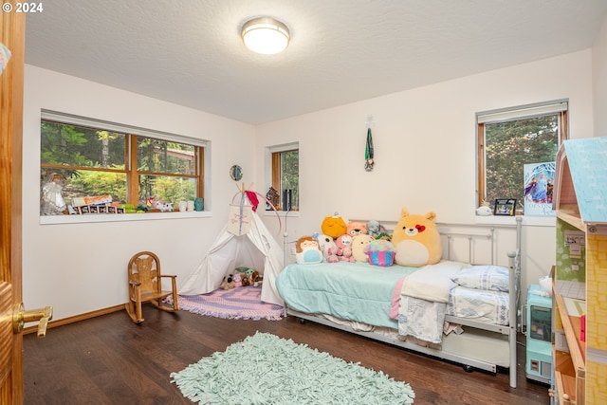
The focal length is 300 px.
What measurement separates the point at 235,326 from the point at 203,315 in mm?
492

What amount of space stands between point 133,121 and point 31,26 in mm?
1362

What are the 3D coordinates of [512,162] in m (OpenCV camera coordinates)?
(2.02, -0.39, 2.87)

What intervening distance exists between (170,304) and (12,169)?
10.7ft

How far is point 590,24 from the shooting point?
209 cm

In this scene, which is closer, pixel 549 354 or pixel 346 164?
pixel 549 354

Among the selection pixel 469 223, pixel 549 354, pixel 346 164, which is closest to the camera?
pixel 549 354

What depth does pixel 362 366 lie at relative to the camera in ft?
7.07

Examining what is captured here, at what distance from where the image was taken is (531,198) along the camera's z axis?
2.73m

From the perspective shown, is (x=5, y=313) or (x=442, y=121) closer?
(x=5, y=313)

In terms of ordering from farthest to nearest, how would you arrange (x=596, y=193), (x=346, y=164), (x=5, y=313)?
(x=346, y=164) > (x=596, y=193) > (x=5, y=313)

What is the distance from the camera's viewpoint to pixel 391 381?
6.39ft

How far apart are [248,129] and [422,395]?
13.5 feet

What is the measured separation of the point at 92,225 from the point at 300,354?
2545 millimetres

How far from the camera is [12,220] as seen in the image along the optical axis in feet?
2.04

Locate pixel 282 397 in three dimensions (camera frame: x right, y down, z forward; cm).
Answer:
(-13, 119, 180)

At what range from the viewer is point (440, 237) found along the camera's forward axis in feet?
9.97

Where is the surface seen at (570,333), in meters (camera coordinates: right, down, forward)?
(0.87, 0.42, 0.96)

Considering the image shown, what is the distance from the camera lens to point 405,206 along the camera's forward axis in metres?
3.34

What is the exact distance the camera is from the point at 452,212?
3.04 meters

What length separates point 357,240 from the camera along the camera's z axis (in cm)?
327

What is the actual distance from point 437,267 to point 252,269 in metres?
2.66

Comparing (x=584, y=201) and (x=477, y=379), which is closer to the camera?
(x=584, y=201)
